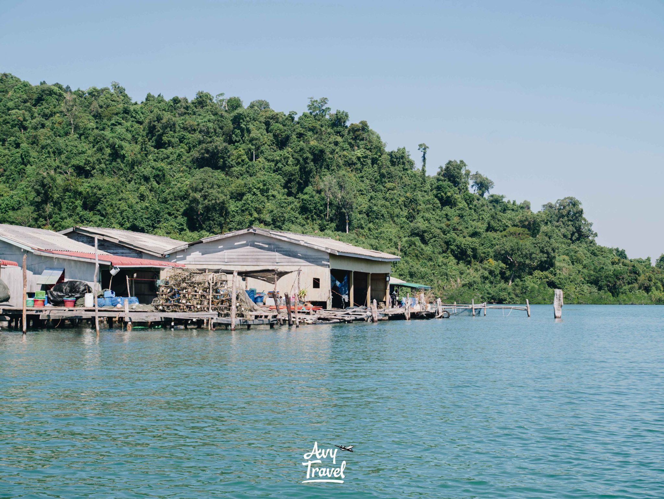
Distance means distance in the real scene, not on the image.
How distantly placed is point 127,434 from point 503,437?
6976 mm

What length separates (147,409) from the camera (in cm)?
1410

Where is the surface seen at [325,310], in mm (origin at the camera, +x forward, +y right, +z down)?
(39531, -418, 3641)

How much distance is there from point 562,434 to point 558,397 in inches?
155

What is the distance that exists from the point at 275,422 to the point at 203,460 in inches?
104

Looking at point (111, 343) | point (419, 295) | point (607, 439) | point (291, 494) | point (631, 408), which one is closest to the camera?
point (291, 494)

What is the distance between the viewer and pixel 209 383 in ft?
56.9

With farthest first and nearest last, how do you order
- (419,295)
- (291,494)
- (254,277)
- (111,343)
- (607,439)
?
(419,295) → (254,277) → (111,343) → (607,439) → (291,494)

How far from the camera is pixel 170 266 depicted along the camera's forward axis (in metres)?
40.1

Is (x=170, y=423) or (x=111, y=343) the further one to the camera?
(x=111, y=343)

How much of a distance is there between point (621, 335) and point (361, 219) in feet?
137

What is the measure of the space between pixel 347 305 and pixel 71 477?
3664 centimetres

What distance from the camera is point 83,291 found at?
1324 inches

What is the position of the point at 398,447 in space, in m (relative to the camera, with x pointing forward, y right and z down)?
(11.69, 1.18, 3.51)

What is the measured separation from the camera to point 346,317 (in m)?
38.8

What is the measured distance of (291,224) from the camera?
70.2 m

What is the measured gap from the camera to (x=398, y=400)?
15.6 metres

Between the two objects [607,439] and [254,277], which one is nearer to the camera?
[607,439]

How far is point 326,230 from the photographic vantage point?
72.8 meters

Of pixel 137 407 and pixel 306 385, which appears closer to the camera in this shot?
pixel 137 407

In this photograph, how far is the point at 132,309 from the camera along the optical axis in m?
33.8

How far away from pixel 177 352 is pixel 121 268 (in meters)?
17.8

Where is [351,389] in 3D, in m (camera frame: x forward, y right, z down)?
(17.03, 0.51, 3.61)
